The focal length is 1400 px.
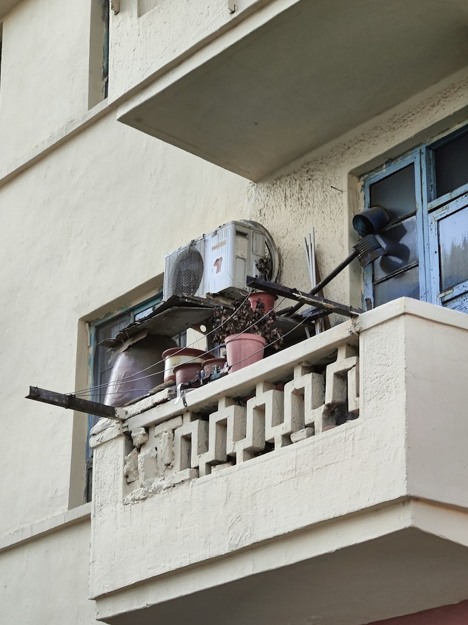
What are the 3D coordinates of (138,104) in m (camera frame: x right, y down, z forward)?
(-0.71, -1.53, 10.28)

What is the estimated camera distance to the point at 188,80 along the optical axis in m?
9.94

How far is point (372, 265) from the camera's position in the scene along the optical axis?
9928 mm

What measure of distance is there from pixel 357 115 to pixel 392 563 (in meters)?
3.68

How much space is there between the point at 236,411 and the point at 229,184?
3277mm

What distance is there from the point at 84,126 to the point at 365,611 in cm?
619

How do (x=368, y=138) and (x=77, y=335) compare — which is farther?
(x=77, y=335)

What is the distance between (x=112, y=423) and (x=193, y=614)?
142 centimetres

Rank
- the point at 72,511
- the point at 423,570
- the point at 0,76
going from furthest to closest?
the point at 0,76 → the point at 72,511 → the point at 423,570

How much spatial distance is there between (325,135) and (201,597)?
12.1 ft

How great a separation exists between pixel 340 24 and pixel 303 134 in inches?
53.0

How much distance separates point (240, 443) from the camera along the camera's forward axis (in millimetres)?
8395

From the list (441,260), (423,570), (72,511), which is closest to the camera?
(423,570)

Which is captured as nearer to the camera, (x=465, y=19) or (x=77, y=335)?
(x=465, y=19)

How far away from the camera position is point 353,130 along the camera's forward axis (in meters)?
10.3

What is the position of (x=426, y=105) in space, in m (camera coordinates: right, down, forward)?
(1.34, -1.44, 9.74)

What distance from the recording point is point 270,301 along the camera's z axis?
386 inches

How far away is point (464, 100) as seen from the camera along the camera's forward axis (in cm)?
944

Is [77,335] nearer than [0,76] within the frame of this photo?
Yes

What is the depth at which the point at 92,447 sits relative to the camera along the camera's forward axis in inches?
373

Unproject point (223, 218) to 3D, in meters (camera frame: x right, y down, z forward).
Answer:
(-0.08, -0.76, 11.31)

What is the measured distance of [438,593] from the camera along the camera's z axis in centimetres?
803

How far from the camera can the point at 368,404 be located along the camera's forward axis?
25.1 ft
